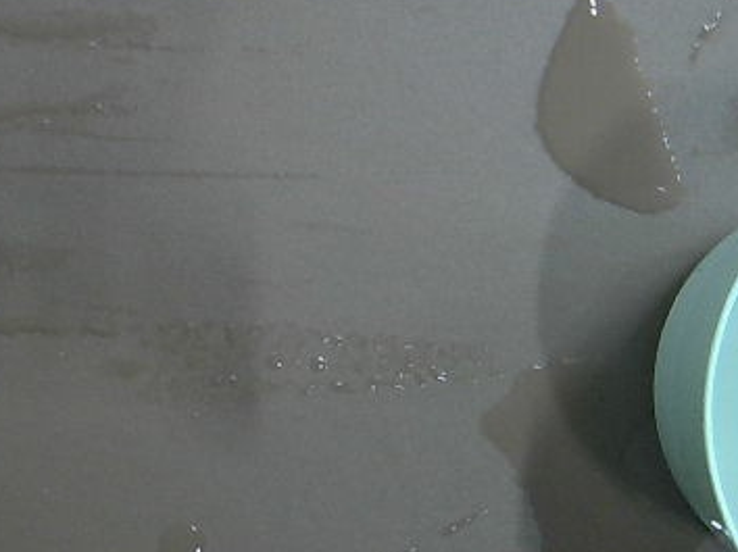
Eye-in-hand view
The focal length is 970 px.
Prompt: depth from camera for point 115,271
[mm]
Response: 238

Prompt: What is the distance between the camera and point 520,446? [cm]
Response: 26.2

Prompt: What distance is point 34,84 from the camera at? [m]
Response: 0.234

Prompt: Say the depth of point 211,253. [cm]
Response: 24.4

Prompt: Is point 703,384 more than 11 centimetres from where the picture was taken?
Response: Yes

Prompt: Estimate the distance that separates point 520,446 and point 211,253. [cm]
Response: 9.6

